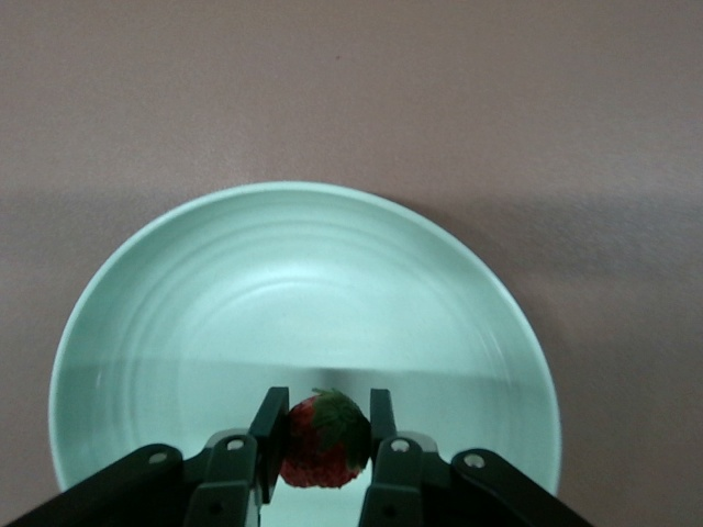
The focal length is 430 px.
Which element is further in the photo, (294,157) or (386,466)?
(294,157)

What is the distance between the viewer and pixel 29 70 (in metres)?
0.182

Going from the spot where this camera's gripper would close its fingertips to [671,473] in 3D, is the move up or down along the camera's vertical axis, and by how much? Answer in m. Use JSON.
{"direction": "down", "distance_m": 0.024}

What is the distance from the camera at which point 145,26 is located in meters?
0.175

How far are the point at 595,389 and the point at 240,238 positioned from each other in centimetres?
15.9

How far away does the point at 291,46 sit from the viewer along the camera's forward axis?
0.561ft

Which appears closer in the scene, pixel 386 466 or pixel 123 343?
pixel 386 466

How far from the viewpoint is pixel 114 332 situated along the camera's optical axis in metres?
0.175

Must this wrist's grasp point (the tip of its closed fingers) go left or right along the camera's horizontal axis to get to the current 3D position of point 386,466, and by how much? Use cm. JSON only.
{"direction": "right", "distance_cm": 1.8}

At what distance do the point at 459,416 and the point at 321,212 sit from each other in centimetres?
10.0

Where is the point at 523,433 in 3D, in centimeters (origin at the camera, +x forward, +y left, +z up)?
(16.4, -6.5, -6.4)

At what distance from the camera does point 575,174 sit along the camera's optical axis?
167mm

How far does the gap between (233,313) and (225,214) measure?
1.71 inches

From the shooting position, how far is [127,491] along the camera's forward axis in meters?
0.096

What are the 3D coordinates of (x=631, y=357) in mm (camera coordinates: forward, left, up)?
(173, -113, -37)

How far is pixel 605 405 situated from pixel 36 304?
25.5 centimetres

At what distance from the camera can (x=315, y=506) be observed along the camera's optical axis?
7.31 inches

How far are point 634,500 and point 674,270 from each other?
9.9 centimetres

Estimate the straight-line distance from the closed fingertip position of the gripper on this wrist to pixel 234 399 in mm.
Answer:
47

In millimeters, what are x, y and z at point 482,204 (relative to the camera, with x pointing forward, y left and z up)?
(171, -51, 26)

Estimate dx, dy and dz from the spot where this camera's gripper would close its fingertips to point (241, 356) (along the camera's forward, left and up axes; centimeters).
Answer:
(1.8, 3.8, 2.5)

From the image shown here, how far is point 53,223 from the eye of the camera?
189 millimetres

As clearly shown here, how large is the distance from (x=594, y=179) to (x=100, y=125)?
0.677 feet

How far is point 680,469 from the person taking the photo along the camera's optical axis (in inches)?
6.95

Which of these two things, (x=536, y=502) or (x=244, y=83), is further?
(x=244, y=83)
